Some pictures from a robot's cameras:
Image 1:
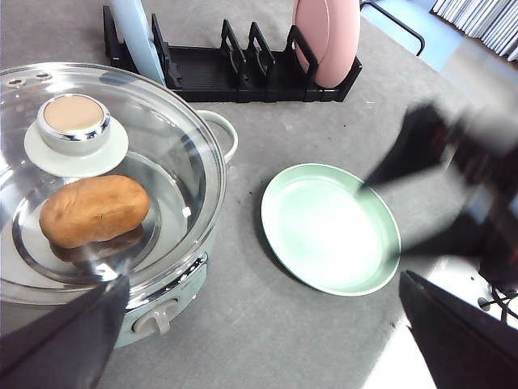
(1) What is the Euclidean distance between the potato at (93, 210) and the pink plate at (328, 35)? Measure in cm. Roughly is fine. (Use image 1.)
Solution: 42 cm
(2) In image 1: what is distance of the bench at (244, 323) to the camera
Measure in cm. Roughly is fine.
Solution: 41 cm
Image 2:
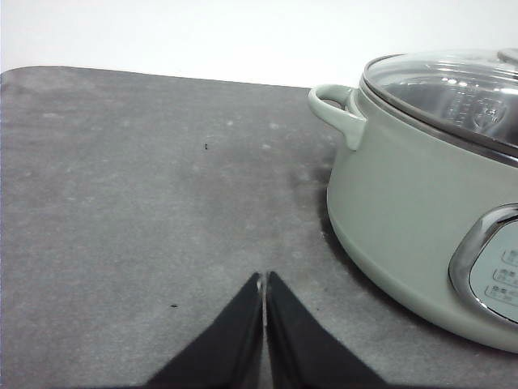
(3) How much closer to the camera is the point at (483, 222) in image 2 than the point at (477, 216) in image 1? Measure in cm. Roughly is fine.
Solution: 9 cm
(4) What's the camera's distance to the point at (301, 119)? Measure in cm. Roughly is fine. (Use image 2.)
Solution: 59 cm
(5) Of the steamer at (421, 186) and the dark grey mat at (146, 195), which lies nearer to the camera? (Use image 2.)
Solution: the steamer
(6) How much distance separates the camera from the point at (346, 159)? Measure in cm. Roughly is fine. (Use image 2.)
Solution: 29 cm
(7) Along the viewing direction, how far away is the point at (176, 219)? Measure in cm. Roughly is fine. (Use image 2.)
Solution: 34 cm
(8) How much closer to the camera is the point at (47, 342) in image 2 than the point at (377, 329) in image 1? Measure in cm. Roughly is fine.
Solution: 23 cm
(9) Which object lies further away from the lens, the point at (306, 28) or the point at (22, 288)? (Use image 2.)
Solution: the point at (306, 28)
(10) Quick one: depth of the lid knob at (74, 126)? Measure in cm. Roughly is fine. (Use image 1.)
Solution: 26 cm
